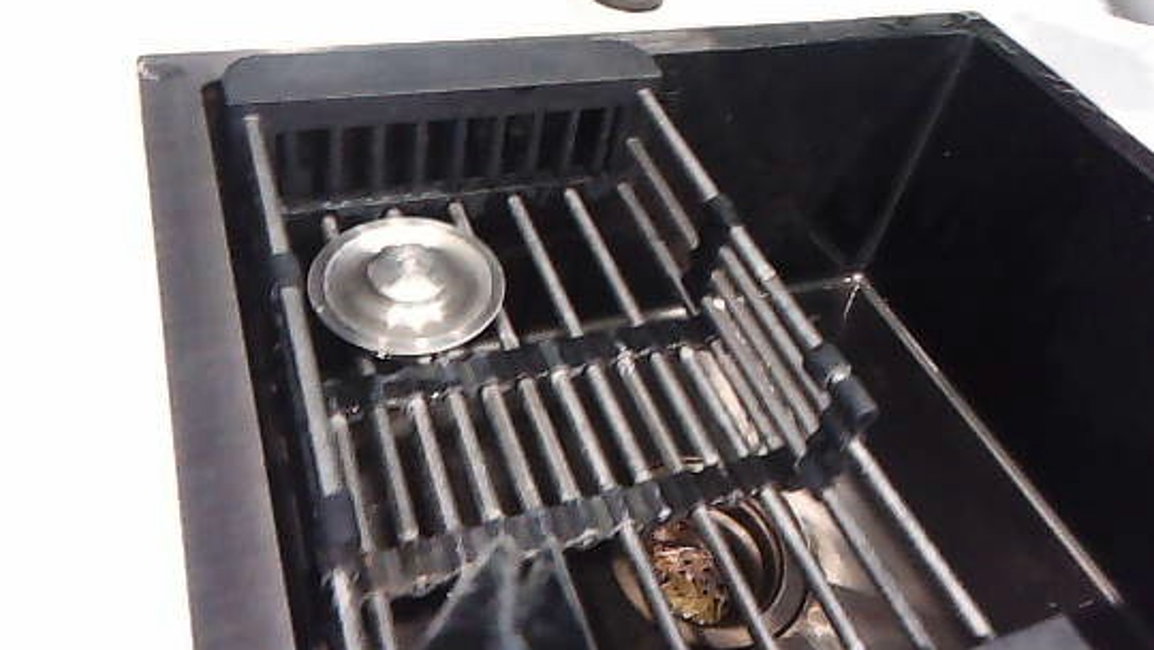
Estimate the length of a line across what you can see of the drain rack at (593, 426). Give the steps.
True size ~ 19.9 cm
Opposite edges: (295, 421), (814, 326)
Apparent size = sqrt((814 - 295)**2 + (421 - 326)**2) = 528 px
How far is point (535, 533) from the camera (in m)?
0.365
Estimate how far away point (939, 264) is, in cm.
65.2
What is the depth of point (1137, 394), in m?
0.532
